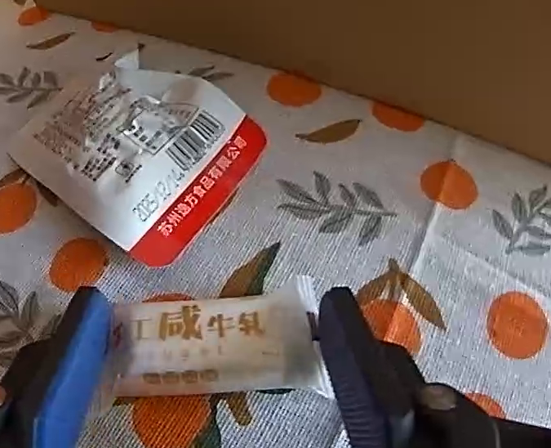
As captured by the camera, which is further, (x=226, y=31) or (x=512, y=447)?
(x=226, y=31)

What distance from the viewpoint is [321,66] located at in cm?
17.7

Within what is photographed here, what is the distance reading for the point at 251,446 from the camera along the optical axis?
0.367ft

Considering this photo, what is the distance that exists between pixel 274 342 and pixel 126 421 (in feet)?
0.137

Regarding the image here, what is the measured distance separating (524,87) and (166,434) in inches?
5.66

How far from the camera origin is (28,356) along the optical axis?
0.290 ft

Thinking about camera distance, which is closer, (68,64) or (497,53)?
(497,53)

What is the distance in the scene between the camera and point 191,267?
140mm

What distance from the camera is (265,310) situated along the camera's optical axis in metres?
0.117

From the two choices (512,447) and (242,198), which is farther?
(242,198)

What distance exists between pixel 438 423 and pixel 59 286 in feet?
0.352

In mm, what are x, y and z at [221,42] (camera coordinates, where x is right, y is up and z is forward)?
(-20, 71, 188)

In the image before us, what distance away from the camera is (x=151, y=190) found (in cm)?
14.1

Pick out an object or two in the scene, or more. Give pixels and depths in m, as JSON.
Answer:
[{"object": "small candy bar", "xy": [219, 345], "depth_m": 0.112}, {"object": "white snack pouch", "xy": [138, 153], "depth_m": 0.143}]

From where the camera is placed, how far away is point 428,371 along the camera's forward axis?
12.3 centimetres

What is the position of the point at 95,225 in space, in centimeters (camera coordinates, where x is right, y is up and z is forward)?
(-5.1, -0.1, 13.6)

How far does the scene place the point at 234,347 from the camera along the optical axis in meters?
0.112
